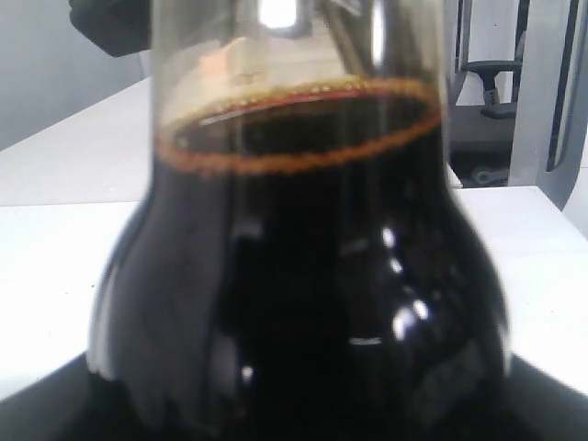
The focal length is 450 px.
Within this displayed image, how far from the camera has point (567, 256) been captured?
348 millimetres

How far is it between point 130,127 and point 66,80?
2.590 ft

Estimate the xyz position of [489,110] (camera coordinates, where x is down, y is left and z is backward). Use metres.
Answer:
(-0.352, -0.773, -1.794)

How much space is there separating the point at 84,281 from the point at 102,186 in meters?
0.231

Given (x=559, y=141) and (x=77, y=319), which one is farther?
(x=559, y=141)

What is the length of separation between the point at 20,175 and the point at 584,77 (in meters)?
1.004

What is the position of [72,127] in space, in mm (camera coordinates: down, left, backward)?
(-138, 419, -865)

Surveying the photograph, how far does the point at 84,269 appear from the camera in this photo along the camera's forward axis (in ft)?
1.260

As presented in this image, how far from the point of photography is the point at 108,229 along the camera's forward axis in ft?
1.482

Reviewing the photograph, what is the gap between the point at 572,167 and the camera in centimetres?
101.5

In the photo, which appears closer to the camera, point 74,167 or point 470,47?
point 74,167

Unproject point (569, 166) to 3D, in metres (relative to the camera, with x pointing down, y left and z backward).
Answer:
(-0.074, -0.615, -1.017)

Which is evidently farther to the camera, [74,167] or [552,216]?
[74,167]

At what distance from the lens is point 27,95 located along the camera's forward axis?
1.274 m

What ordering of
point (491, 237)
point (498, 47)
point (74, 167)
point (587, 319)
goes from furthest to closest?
point (498, 47) > point (74, 167) > point (491, 237) > point (587, 319)

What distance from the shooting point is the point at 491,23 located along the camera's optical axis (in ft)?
6.850

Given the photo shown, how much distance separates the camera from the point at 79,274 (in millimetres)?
379

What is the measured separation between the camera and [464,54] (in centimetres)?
218.0

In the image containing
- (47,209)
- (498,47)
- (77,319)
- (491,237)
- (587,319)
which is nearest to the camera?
(587,319)

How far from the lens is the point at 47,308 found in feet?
1.114

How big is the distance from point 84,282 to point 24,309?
0.045 metres

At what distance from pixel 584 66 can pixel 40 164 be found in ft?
3.219

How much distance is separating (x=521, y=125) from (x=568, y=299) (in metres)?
0.913
